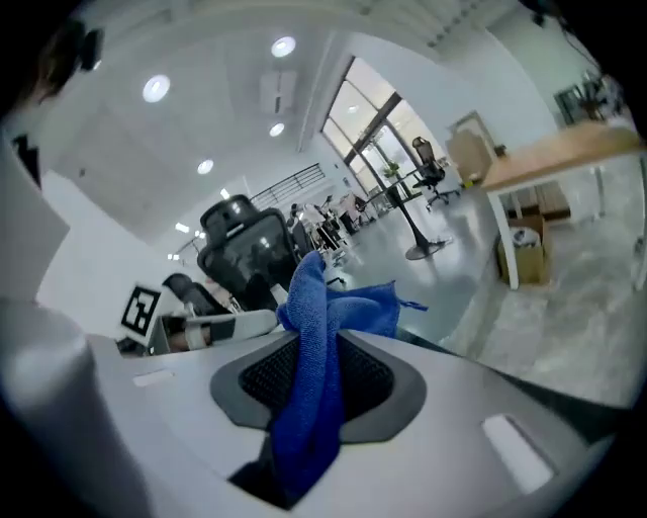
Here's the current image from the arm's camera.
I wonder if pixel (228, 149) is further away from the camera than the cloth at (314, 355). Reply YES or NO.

YES

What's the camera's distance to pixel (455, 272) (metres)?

0.892 m

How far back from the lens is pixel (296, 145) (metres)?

5.819 m

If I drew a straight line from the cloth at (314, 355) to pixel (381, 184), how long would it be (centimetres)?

618.1 cm

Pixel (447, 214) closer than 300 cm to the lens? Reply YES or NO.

YES

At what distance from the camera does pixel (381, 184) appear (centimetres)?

518.0 cm

